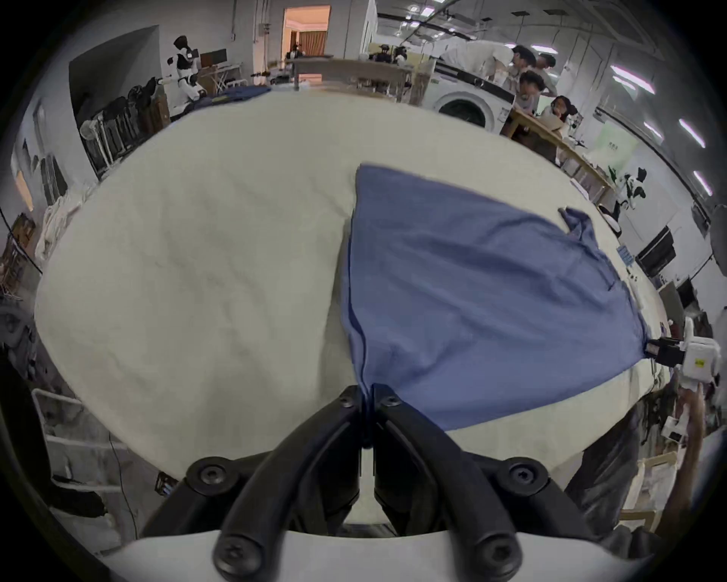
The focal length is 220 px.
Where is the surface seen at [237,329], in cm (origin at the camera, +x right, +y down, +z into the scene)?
(-9.6, 2.9, 14.5)

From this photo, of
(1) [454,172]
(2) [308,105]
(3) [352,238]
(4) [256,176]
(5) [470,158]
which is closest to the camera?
(3) [352,238]

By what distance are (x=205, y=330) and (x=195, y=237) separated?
0.345 feet

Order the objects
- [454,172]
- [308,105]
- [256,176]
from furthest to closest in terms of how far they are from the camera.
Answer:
[308,105]
[454,172]
[256,176]

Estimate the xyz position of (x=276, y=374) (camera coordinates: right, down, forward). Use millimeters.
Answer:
(-62, 59, 139)

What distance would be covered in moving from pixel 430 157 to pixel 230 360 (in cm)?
42.0

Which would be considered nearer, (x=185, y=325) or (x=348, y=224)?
(x=185, y=325)

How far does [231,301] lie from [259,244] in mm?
59

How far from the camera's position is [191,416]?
11.1cm

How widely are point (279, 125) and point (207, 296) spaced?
1.301 feet

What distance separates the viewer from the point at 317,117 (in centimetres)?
38.4

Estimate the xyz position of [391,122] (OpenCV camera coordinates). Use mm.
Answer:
(69, -419, 426)

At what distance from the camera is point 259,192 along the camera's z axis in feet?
0.712

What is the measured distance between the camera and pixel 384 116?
1.489 feet

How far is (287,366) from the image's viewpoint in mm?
143

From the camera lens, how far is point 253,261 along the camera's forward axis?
171 mm

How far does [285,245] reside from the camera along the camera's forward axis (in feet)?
0.605

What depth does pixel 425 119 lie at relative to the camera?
1.709 feet

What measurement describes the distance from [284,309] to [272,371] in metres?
0.049

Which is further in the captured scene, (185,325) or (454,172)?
(454,172)

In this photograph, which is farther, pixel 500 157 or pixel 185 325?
pixel 500 157

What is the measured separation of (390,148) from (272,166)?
203mm

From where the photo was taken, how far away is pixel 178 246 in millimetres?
165
